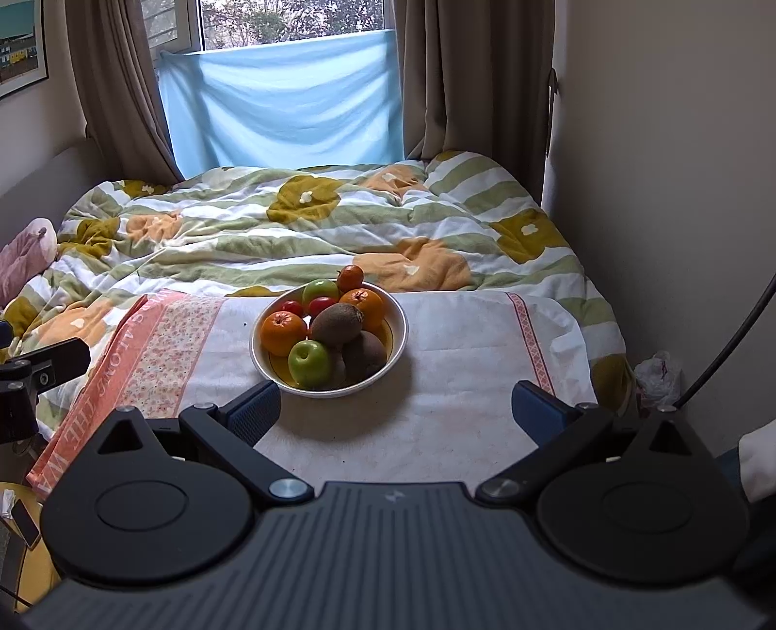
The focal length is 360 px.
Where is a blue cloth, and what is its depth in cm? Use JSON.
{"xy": [300, 103], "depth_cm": 142.1}
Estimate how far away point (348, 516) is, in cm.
5.0
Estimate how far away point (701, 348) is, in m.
0.588
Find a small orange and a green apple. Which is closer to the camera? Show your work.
Small orange: at (284, 329), depth ≈ 42.3 cm
Green apple: at (308, 359), depth ≈ 38.0 cm
Depths: 38.0 < 42.3
Closer: green apple
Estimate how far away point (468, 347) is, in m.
0.457
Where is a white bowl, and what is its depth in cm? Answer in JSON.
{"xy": [394, 316], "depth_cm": 46.9}
